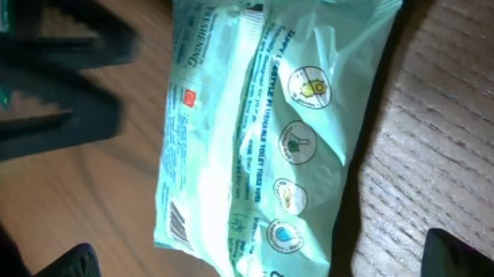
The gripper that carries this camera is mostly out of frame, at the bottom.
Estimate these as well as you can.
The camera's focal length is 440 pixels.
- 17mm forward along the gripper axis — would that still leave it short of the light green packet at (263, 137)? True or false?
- true
